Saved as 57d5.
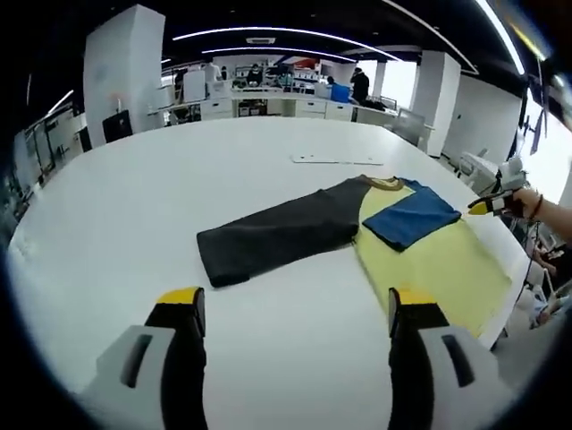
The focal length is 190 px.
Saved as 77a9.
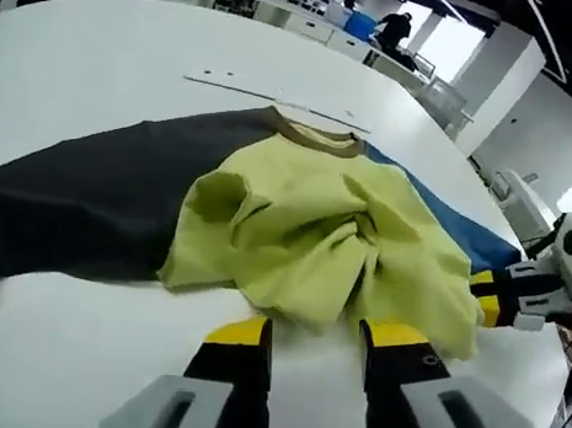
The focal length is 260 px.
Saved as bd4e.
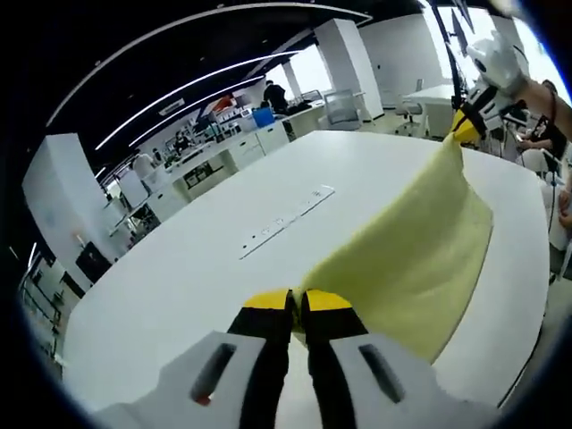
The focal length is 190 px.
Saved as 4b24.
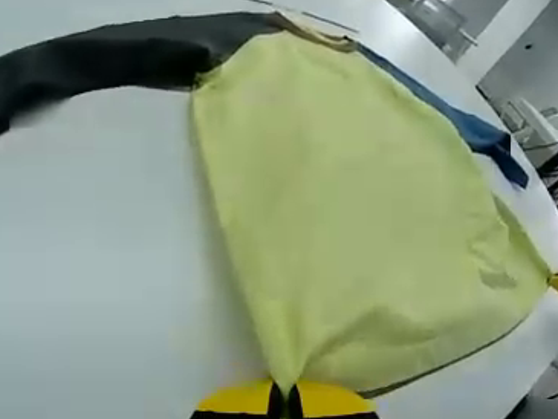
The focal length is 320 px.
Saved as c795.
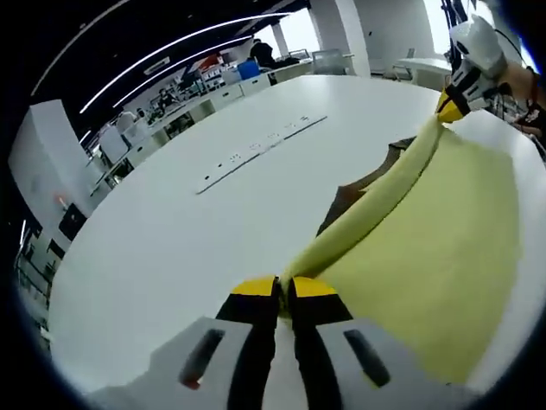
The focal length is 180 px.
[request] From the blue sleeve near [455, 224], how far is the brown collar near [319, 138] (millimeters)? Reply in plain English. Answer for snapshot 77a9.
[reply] That's roughly 232 millimeters.
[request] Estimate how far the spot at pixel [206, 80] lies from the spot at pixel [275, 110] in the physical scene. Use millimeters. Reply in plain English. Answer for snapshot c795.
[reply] The distance is about 5664 millimeters.
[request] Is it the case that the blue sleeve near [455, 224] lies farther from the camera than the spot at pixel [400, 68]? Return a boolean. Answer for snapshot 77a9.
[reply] false
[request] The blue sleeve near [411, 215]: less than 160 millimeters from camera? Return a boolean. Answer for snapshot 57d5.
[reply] false
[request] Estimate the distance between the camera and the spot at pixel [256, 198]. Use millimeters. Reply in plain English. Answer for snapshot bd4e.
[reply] Depth: 611 millimeters.
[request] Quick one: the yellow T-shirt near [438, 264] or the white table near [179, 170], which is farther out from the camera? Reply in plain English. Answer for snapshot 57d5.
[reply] The white table is deeper.
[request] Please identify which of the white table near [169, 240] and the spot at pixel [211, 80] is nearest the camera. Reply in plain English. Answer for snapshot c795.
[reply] The white table near [169, 240] is nearer the lens.
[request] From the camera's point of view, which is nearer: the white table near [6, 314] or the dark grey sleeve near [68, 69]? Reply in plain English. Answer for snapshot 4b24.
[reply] The white table is the nearer one.
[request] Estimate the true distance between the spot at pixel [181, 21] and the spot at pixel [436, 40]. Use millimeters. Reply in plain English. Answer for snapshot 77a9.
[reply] I get 5970 millimeters.
